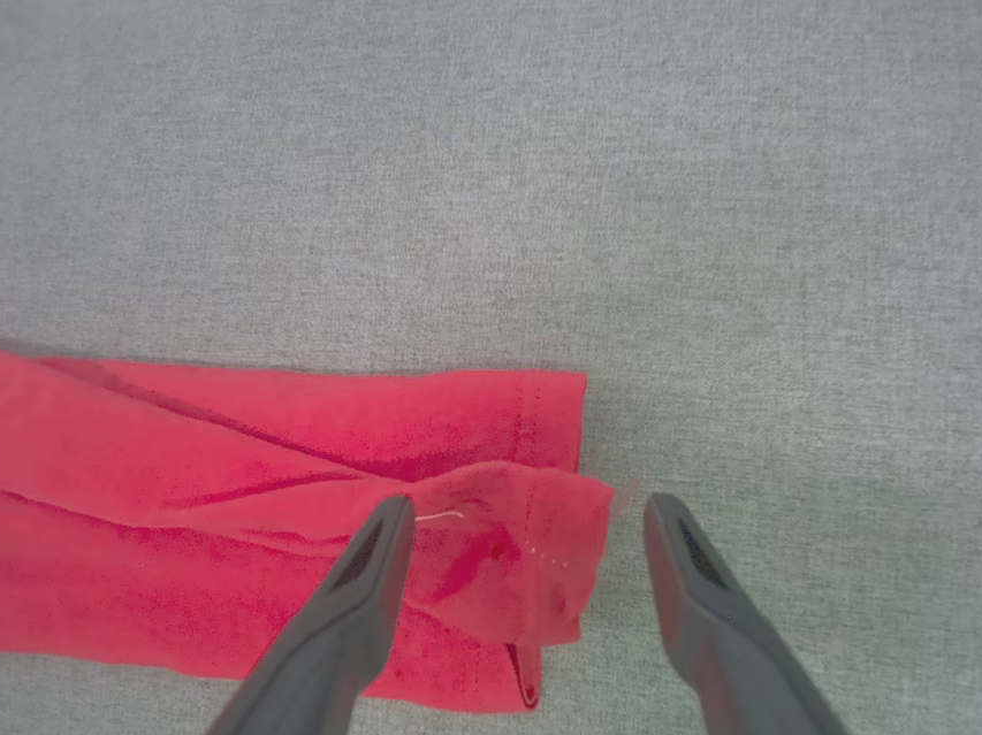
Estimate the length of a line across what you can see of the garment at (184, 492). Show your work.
Real size ≈ 9.7 cm
Edge pixels: (166, 666), (198, 367)
Apparent size = √((198 − 166)² + (666 − 367)²) = 301 px
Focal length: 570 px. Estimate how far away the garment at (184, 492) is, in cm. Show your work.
Distance = focal length × real size ÷ apparent size = 570 × 9.7 ÷ 301 = 18.4 cm
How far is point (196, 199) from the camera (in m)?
0.211
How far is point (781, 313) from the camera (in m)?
0.161
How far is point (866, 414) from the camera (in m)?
0.152
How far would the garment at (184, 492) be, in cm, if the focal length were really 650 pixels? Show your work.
Distance = focal length × real size ÷ apparent size = 650 × 9.7 ÷ 301 = 20.9 cm
